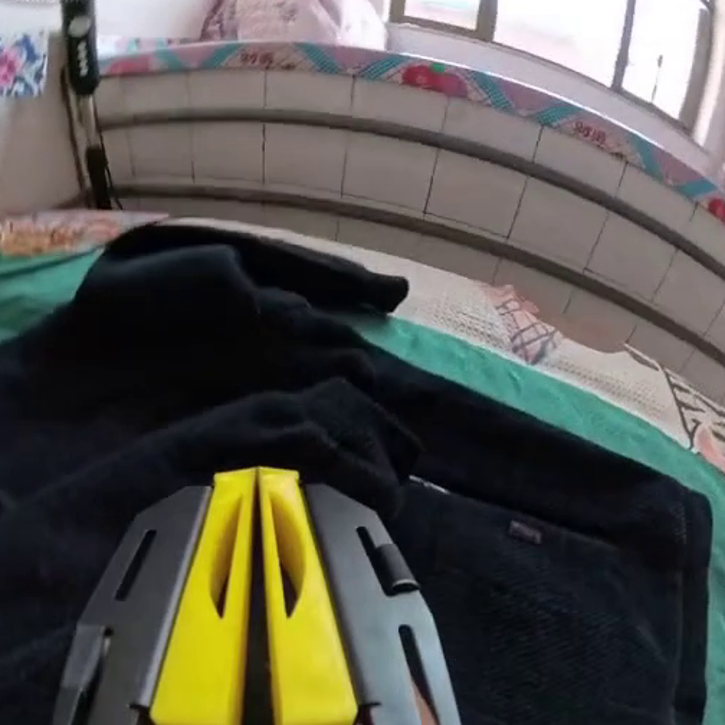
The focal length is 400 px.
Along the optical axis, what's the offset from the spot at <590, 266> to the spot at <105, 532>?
-0.942 metres
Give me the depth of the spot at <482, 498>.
0.299 metres
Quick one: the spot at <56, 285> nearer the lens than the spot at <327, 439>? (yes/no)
No
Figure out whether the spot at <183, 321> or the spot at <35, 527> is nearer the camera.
The spot at <35, 527>
